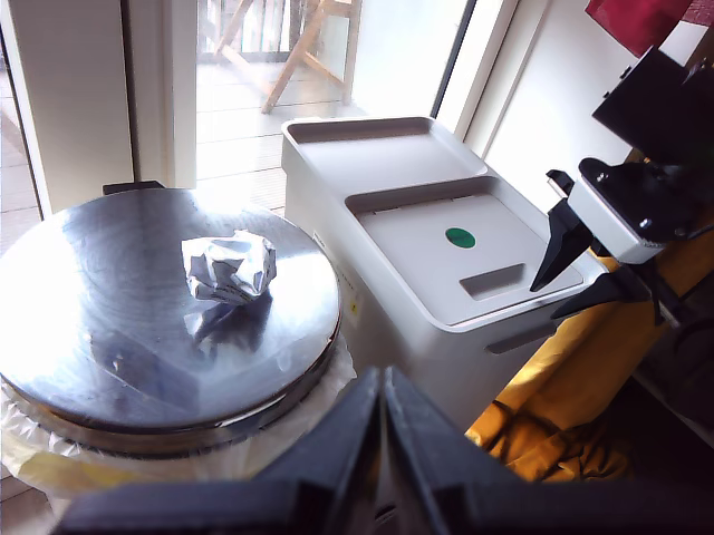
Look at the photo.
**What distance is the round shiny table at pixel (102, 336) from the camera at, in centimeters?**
37.9

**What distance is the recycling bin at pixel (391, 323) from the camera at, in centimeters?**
50.3

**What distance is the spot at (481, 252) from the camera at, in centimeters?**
56.2

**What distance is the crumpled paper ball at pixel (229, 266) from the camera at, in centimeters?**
40.7

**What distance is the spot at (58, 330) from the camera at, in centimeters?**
37.3

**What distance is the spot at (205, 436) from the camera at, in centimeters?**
35.1

